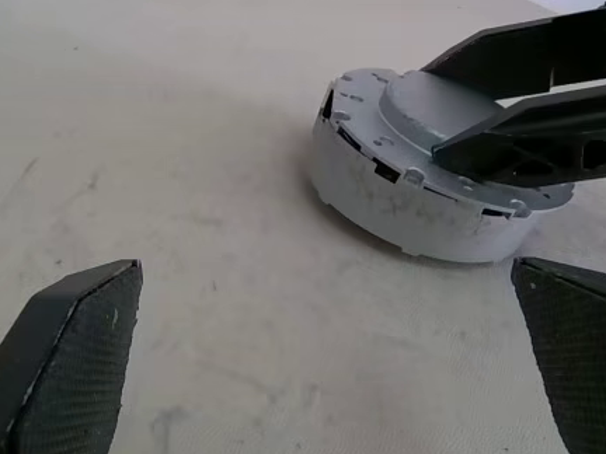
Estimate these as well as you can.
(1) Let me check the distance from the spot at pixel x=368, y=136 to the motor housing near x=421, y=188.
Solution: I get 2.6 cm.
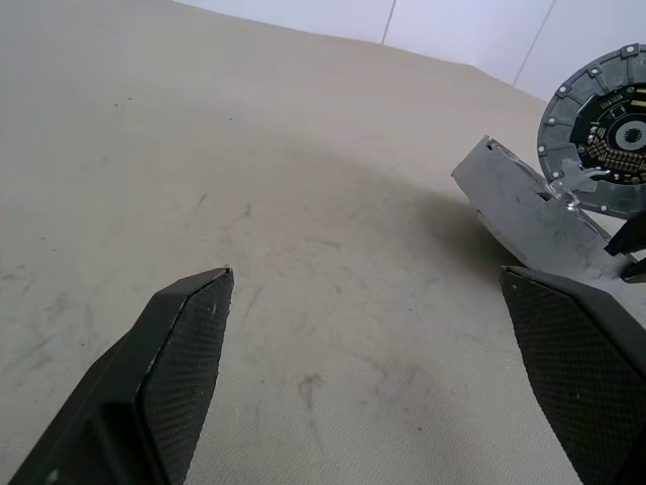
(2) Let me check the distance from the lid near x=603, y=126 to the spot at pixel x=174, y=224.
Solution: I get 18.4 cm.
